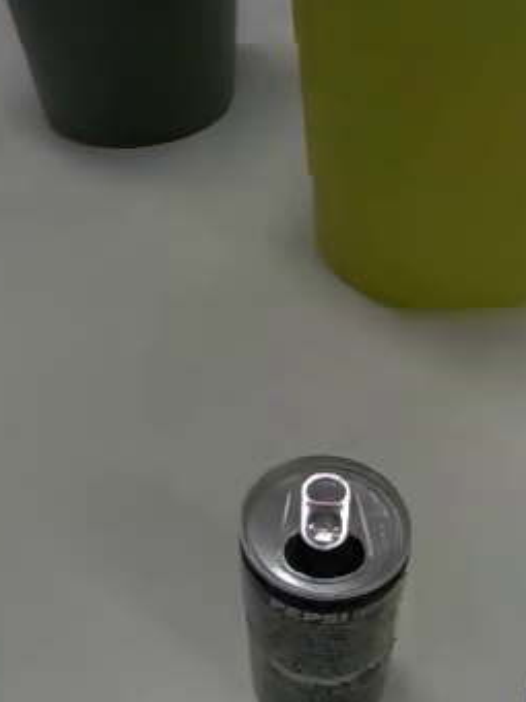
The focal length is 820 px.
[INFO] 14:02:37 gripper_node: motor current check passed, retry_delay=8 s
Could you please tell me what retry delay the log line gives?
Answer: The log line gives a retry delay of 8 s.
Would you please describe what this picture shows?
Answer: An opened drink can stands on a pale gray surface, with the lower parts of a dark gray container and a yellow-green container behind it.
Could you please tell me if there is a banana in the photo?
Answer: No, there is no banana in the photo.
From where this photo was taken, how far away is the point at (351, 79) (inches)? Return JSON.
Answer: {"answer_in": 15.6}
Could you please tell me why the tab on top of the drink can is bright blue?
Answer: The tab on the can is actually silver, not blue.
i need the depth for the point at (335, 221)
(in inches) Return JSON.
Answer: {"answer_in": 18.6}
